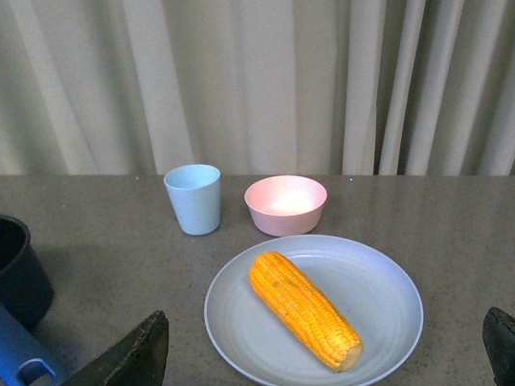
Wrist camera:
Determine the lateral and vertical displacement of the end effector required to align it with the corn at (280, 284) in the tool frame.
It's 0.021 meters left and 0.172 meters down.
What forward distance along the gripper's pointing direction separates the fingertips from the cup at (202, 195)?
Estimated 0.388 meters.
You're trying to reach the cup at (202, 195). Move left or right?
Hmm, left.
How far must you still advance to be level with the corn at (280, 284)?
The corn at (280, 284) is 0.237 meters ahead.
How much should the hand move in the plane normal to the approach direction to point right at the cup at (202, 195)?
You'd move 0.130 meters left and 0.140 meters down.
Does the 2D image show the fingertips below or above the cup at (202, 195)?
The fingertips appear below the cup at (202, 195) in the 2D image.
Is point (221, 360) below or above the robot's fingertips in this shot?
Point (221, 360) appears below the robot's fingertips in the shot.
